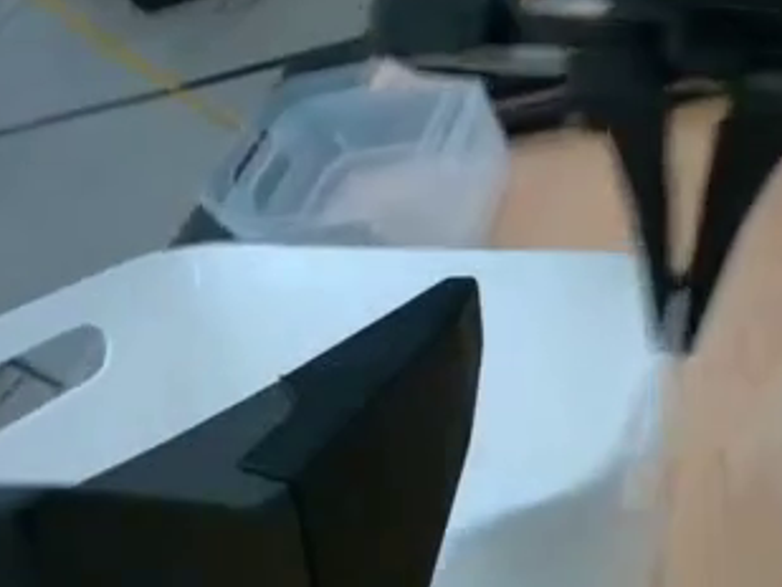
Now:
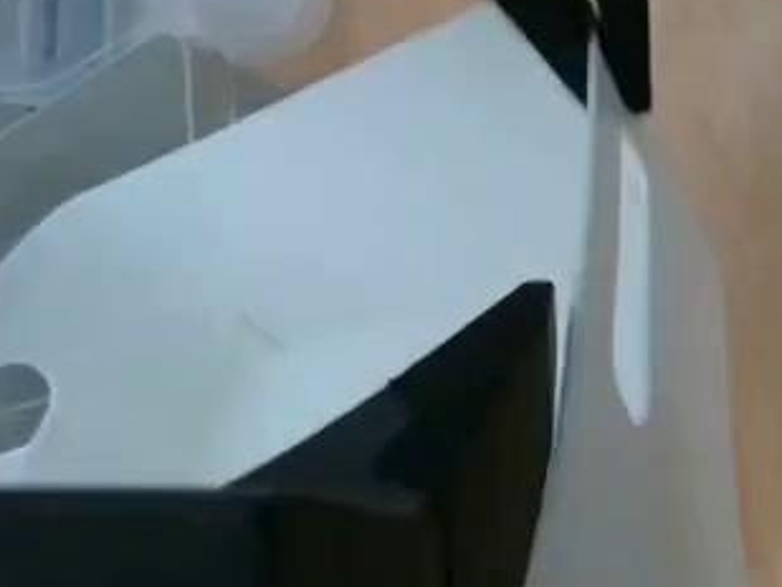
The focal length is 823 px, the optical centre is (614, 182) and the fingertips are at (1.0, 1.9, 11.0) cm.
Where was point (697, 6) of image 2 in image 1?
[748, 363]
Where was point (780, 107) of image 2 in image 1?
out of view
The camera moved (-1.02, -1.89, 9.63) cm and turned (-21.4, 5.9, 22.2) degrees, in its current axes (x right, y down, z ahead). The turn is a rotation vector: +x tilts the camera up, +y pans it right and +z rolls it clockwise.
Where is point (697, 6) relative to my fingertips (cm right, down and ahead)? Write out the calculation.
Match in image 1: (748, 363)
Lens distortion: small
Corrected for the turn = (748, 363) rotated by (21.4, -5.9, -22.2) degrees = (661, 12)
Parallax in x = 661 − 697 = -36 px
Pixels from centre = 661 − 614 = 47 px
Depth = (focal length × move right − pixels from centre × move ahead) ÷ parallax = (823 × (-1.02) − 47 × 9.63) ÷ (-36) = (-839.46 − 452.61) ÷ (-36) = -1292.07 ÷ (-36) = 35.9 cm
Right of the camera = (x − centre x) × depth ÷ focal length = (697 − 614) × 35.9 ÷ 823 = 3.6 cm
Down from the camera = (y − centre y) × depth ÷ focal length = (6 − 182) × 35.9 ÷ 823 = -7.7 cm
From the fingertips = (right, down, depth) − fingertips = (3.6, -7.7, 35.9) − (1.0, 1.9, 11.0) = (2.6, -9.6, 24.9) cm
Between the fingers? no
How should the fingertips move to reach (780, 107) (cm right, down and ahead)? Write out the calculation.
Match in image 1: out of view, so can't triangulate
Depth by eye ≈ 33.0 cm
Right of the camera = (x − centre x) × depth ÷ focal length = (780 − 614) × 33.0 ÷ 823 = 6.7 cm
Down from the camera = (y − centre y) × depth ÷ focal length = (107 − 182) × 33.0 ÷ 823 = -3.0 cm
From the fingertips = (right, down, depth) − fingertips = (6.7, -3.0, 33.0) − (1.0, 1.9, 11.0) = (5.7, -4.9, 22.0) cm
Between the fingers? no
